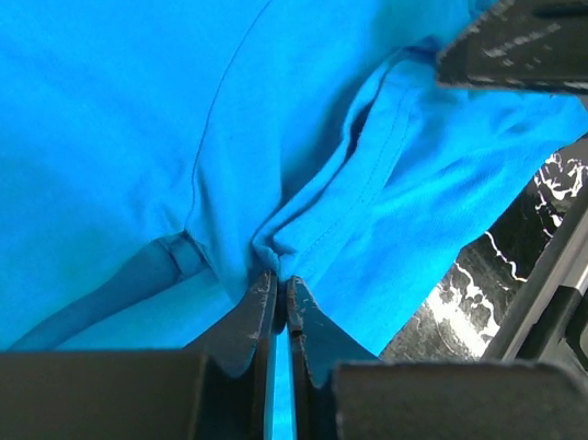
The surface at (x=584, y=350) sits 11 in from the camera.
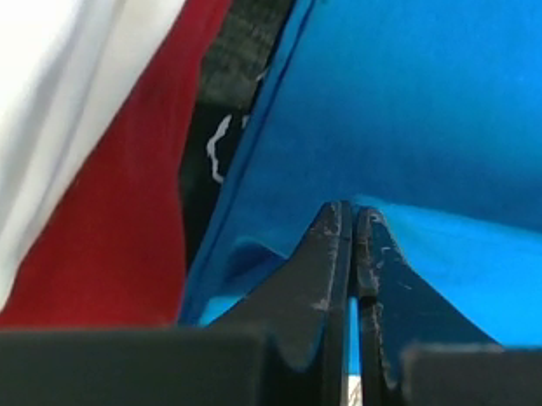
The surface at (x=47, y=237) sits 5 in from the camera.
